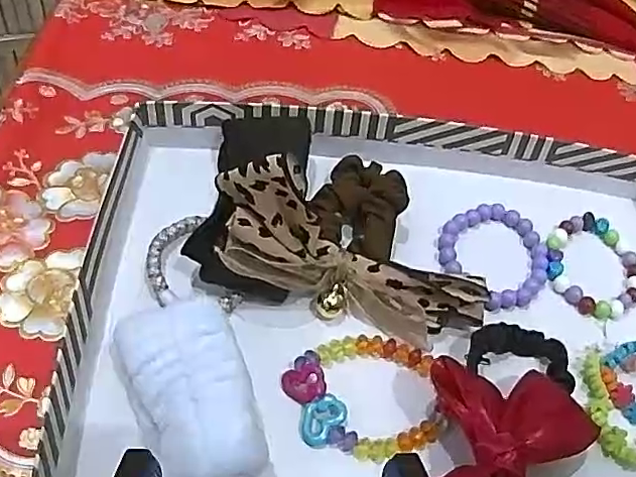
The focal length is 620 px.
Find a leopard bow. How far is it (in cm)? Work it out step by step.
Location: (278, 243)
Edges: (217, 186), (443, 328)
Apparent span = √((443 − 217)² + (328 − 186)²) = 267 px
Physical span ≈ 12.6 cm
Depth = focal length × physical span ÷ apparent span = 620 × 12.6 ÷ 267 = 29.3 cm
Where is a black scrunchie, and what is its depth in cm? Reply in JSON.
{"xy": [497, 339], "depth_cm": 28.2}
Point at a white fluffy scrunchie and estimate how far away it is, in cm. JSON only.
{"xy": [177, 357], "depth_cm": 24.7}
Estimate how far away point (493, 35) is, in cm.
44.8
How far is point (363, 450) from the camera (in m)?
0.265
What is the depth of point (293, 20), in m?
0.443
